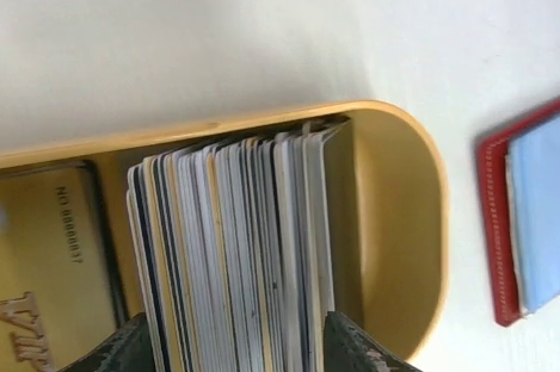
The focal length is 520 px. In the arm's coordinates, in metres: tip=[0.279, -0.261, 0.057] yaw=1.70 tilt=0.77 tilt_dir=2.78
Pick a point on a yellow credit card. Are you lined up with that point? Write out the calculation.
Yellow credit card: at (4, 279)
Going straight down, the gripper lands at: (224, 309)
Offset right in the picture ≈ -0.061 m
Offset up in the picture ≈ 0.011 m
Picture right, in the arm's axes = (cos(yaw), sin(yaw)) = (cos(1.70), sin(1.70)) = (-0.129, 0.992)
Picture up, in the arm's axes = (-sin(yaw), cos(yaw)) = (-0.992, -0.129)
Move = offset right × picture right + offset up × picture up = -0.061 × (-0.129, 0.992) + 0.011 × (-0.992, -0.129) = (-0.003, -0.062) m
New position = tip + move = (0.279, -0.261) + (-0.003, -0.062) = (0.276, -0.323) m
Length of the move = √((-0.003)² + (-0.062)²) = 0.062 m
Lined up (within 0.02 m)? 0.062 ≥ 0.02, so no
